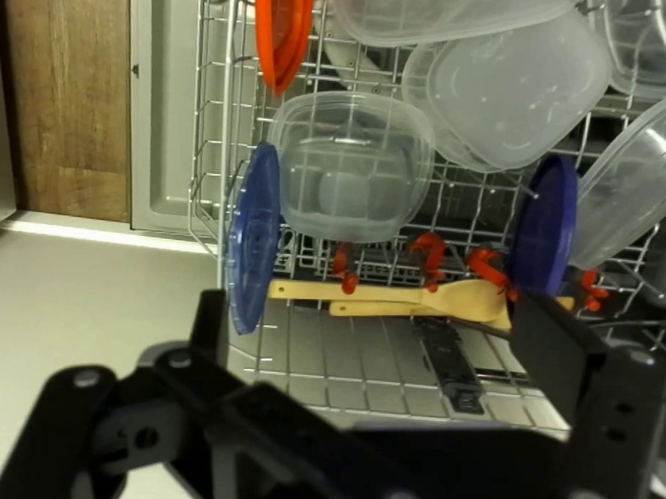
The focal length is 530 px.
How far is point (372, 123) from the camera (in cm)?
50.6
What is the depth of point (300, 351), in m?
0.599
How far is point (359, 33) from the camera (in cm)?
45.3
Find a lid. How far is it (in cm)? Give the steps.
Pixel: (251, 238)
Endpoints: (245, 333), (261, 143)
Span in the image = √((261 - 245)² + (333 - 143)²) = 191 px
Actual span ≈ 18.2 cm
Depth = focal length · actual span / span in the image = 530 · 18.2 / 191 = 50.5 cm
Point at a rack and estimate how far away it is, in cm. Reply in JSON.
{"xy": [349, 364], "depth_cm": 58.8}
